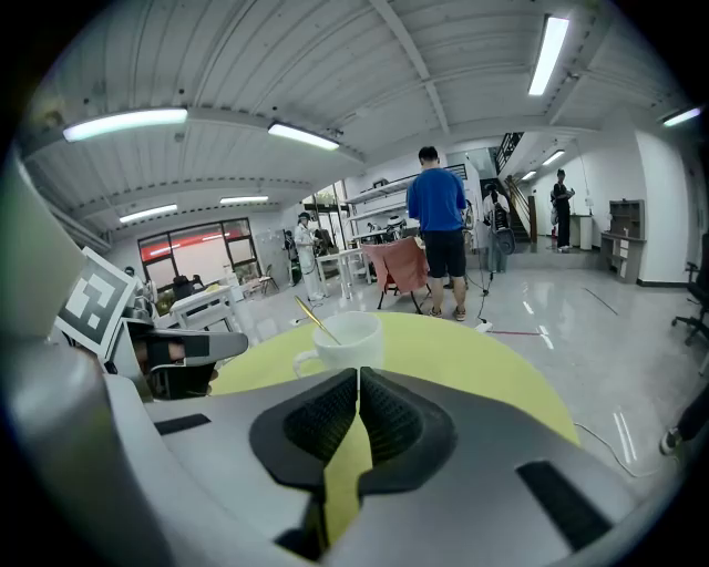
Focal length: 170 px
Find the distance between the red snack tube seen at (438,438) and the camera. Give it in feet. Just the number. no red snack tube in this image
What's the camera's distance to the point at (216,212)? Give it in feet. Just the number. 13.8
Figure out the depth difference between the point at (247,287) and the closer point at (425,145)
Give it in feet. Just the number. 7.3
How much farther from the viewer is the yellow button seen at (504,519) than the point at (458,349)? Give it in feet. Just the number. yellow button not visible
